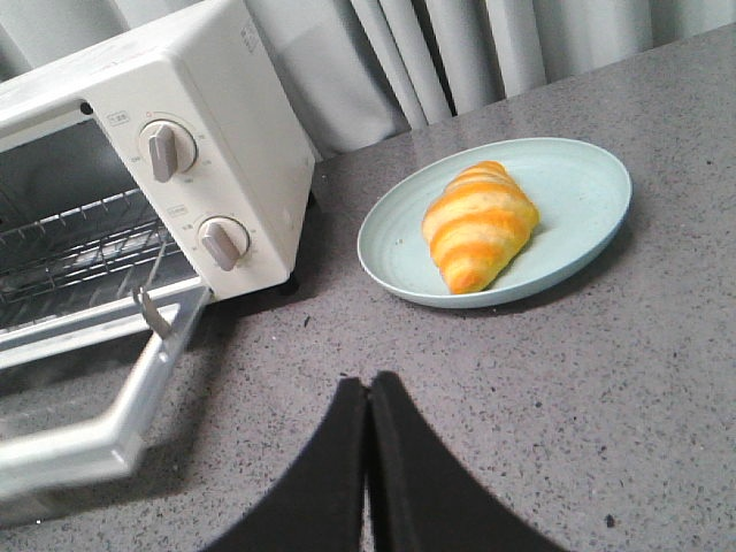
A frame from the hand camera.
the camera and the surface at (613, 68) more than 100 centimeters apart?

no

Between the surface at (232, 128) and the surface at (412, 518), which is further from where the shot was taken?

the surface at (232, 128)

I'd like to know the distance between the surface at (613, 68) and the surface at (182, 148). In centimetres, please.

roughly 45.4 centimeters

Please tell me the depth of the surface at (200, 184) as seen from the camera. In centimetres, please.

roughly 38.1 centimeters

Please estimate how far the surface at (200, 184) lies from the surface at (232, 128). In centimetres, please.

roughly 4.7 centimeters

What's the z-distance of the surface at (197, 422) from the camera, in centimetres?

roughly 37.9 centimeters

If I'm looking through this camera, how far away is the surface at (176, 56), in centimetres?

roughly 34.4 centimeters

